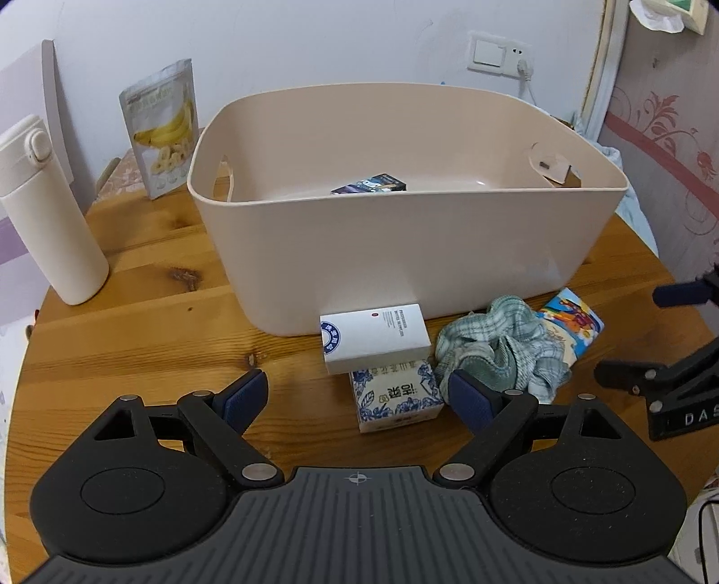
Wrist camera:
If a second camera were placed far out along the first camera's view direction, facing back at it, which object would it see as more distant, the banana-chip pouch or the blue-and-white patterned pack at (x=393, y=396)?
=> the blue-and-white patterned pack
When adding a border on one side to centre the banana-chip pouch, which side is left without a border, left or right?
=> right
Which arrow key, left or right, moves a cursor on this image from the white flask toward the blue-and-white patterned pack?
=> right
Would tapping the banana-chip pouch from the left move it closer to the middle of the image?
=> yes
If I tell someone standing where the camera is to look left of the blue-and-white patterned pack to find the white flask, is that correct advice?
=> yes
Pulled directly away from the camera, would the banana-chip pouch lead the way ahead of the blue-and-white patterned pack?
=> yes
